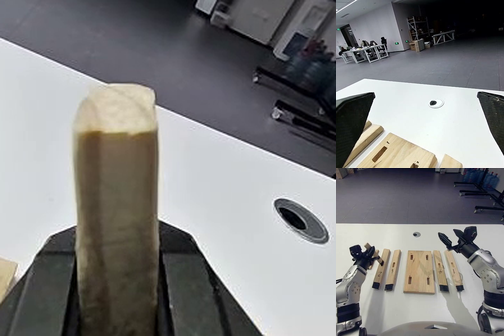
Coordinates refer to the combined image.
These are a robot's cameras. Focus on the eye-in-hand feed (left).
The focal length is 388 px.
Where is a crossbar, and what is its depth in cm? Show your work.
Position in the image: (117, 159)
Edge pixels: (77, 281), (157, 281)
Span in the image = 157 − 77 = 80 px
Actual span ≈ 1.3 cm
Depth = focal length × actual span / span in the image = 388 × 1.3 / 80 = 6.3 cm
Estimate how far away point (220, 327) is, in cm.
6.2
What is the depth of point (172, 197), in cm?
31.7
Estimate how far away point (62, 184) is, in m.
0.273
